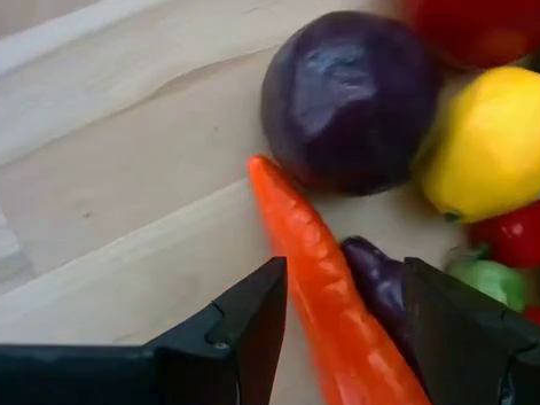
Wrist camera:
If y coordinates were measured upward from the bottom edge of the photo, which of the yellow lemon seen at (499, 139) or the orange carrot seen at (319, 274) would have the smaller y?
the orange carrot
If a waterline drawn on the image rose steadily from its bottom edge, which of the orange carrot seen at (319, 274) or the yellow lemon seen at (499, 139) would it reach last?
the yellow lemon
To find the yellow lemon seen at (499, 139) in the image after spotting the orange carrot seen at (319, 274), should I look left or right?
right
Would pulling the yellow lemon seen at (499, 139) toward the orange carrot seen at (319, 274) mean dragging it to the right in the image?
no
